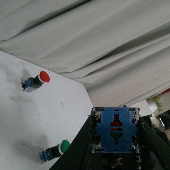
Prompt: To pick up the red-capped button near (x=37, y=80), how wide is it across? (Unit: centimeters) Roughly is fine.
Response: The red-capped button near (x=37, y=80) has a width of 3 cm.

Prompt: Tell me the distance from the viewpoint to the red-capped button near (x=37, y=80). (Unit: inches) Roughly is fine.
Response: The red-capped button near (x=37, y=80) lies at roughly 17 in from the camera.

